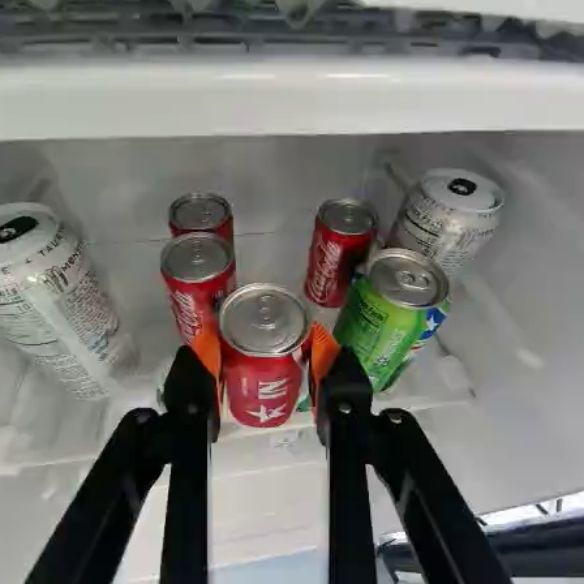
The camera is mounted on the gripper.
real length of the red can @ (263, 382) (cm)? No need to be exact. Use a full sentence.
The longest visible dimension of the red can @ (263, 382) is 8 centimetres.
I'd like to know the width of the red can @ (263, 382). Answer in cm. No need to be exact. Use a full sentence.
The real width of the red can @ (263, 382) is roughly 4 centimetres.
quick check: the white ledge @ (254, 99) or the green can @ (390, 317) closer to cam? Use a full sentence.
Out of the white ledge @ (254, 99) and the green can @ (390, 317), closest to the camera is the white ledge.
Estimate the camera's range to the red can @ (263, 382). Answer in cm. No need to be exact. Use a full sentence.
From where the picture was taken, the red can @ (263, 382) is about 16 centimetres away.
